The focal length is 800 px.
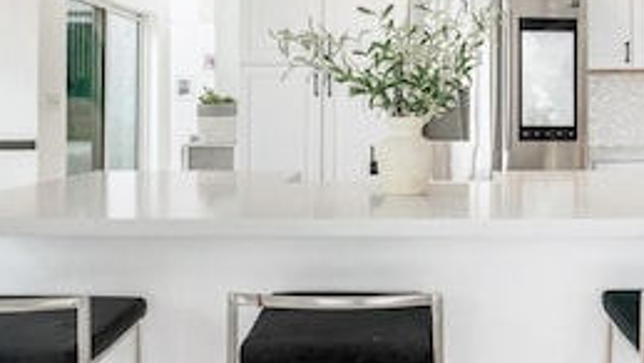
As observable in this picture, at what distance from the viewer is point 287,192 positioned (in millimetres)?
2265

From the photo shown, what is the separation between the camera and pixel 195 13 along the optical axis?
26.5ft

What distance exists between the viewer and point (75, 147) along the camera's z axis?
19.9 feet

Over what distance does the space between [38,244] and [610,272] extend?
1.46 m

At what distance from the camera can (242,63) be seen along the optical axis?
446 centimetres

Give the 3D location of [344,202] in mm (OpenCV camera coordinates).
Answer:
(62, 49, 2045)

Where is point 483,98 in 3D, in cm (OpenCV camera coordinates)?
(88, -45, 424)

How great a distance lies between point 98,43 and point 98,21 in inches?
6.8

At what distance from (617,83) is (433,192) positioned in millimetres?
2930

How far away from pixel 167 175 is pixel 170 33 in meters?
5.19

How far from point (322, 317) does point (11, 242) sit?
0.87 meters

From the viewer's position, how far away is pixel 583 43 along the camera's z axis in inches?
165

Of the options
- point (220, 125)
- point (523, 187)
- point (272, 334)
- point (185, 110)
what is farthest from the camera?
point (185, 110)

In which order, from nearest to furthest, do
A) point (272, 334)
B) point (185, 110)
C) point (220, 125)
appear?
1. point (272, 334)
2. point (220, 125)
3. point (185, 110)

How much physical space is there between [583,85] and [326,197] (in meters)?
2.56

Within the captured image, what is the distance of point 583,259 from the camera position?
201 cm

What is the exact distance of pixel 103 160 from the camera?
21.7ft

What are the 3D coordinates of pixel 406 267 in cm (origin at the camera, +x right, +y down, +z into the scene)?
(22, 21, 207)

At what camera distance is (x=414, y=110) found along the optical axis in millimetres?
2099

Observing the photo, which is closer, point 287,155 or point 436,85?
point 436,85

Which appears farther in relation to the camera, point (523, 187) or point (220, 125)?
point (220, 125)

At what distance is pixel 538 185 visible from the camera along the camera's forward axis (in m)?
2.36

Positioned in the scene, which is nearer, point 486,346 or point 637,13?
point 486,346
